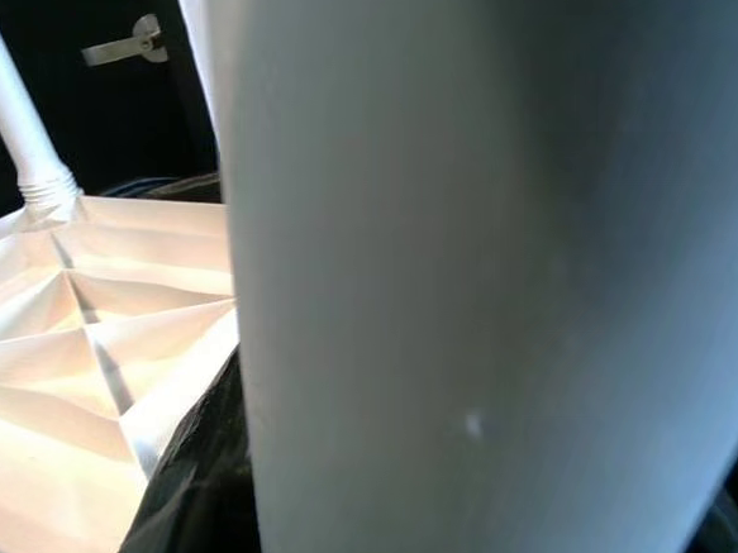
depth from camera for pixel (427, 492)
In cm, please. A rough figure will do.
6 cm
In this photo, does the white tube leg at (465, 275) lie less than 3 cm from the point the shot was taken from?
No
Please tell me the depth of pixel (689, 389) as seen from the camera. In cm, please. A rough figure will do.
6 cm
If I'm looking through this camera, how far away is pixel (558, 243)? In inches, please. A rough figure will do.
2 in
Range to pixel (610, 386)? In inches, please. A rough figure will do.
2 in
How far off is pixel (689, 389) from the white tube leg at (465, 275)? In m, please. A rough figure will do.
0.03 m
